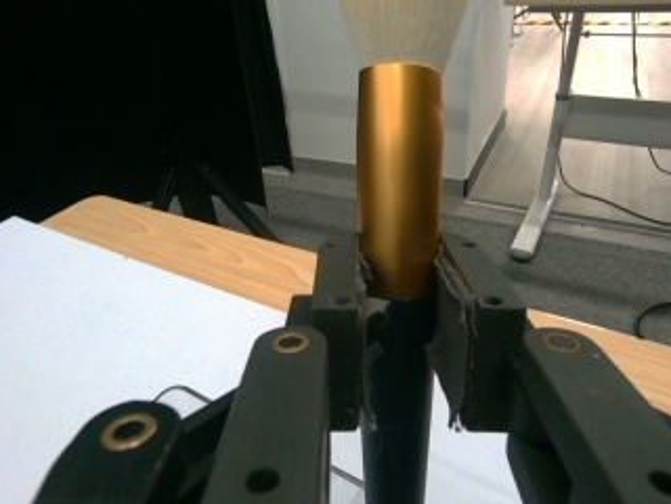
Input: What's the distance between point (261, 131) and point (516, 78), in m? Reply in plain English.
Output: The vector from point (261, 131) to point (516, 78) has a length of 1.976 m.
Input: How far away does point (235, 43) sit from the point where this was shot, in m? Reply in plain English.
Output: The scene depth at point (235, 43) is 1.210 m.
Input: How far is the brush at (399, 179) from where the picture was taken, in m? Reply in plain English.
Output: The distance between the camera and the brush at (399, 179) comes out to 0.093 m.
